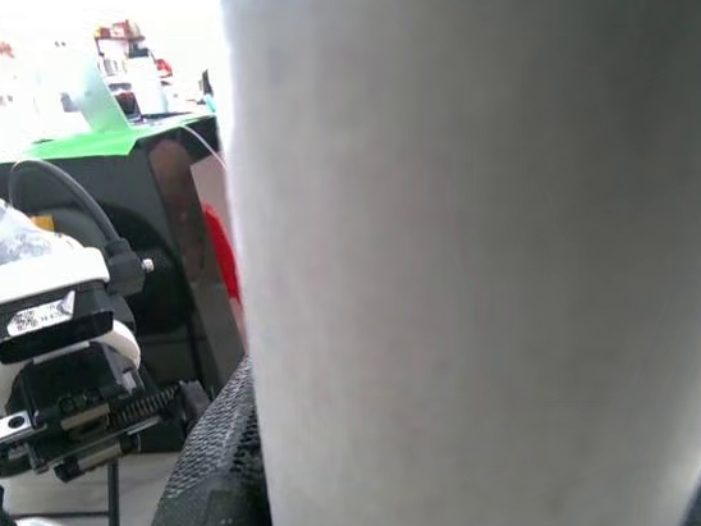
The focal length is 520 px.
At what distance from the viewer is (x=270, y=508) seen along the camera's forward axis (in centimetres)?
6.4

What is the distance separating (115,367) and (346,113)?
21.0cm

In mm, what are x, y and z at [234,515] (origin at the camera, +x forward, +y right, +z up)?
(62, -14, -30)

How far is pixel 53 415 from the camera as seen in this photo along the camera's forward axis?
0.661ft

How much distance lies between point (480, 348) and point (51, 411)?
205 mm

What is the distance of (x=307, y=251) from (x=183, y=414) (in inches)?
8.39

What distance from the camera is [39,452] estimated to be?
0.214m

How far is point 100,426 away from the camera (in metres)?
0.224

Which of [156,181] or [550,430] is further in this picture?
[156,181]

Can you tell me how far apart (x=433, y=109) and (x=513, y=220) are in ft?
0.037

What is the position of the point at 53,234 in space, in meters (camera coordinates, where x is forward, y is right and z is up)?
(0.286, -0.160, 0.015)

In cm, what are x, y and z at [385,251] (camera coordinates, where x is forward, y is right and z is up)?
(4.7, 0.3, 0.1)

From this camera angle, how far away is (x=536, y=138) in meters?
0.041

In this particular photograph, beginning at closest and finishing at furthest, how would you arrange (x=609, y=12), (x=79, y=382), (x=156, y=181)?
(x=609, y=12), (x=79, y=382), (x=156, y=181)

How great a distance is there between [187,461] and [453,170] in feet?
0.165

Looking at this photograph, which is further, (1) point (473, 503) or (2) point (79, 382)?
(2) point (79, 382)

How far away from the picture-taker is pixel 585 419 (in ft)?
0.161

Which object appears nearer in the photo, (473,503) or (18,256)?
(473,503)

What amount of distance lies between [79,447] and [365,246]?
224 mm

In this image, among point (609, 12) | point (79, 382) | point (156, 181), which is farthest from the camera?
point (156, 181)

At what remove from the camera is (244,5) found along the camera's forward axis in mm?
45

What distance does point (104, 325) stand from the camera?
210mm

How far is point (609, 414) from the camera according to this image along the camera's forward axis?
1.93 inches
